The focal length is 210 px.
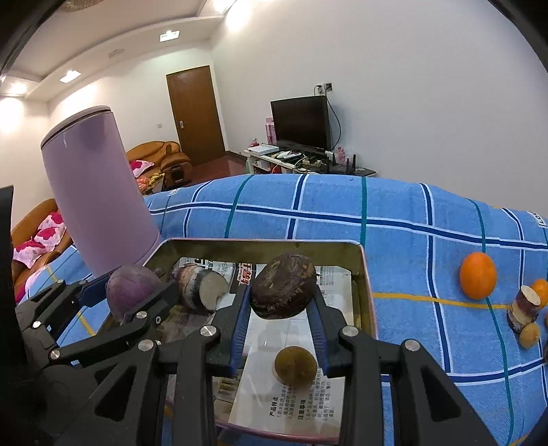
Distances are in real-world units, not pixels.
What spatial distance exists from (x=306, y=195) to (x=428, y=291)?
174 mm

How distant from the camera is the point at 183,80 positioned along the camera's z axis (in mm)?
3197

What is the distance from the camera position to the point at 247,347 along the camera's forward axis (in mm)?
146

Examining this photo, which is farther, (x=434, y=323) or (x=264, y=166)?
(x=264, y=166)

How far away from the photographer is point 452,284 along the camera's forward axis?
154mm

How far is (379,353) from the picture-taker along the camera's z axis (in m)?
0.061

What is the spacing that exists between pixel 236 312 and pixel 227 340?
0.057 feet

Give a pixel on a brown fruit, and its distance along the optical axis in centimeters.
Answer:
(283, 292), 9.8 centimeters

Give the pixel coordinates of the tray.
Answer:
[364,292]

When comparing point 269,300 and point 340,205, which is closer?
point 269,300

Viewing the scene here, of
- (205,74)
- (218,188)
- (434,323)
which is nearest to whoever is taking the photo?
(434,323)

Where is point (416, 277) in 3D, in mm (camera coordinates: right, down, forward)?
(144, 53, 173)

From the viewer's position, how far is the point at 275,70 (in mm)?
1859

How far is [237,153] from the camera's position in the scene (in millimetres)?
3745

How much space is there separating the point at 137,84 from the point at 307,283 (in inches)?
180.90

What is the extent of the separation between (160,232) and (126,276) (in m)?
0.229

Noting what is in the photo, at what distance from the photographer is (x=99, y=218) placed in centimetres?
19.6

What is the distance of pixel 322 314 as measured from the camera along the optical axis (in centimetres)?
8.5

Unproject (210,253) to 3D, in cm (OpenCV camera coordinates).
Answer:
(-6.7, 3.1, 21.3)
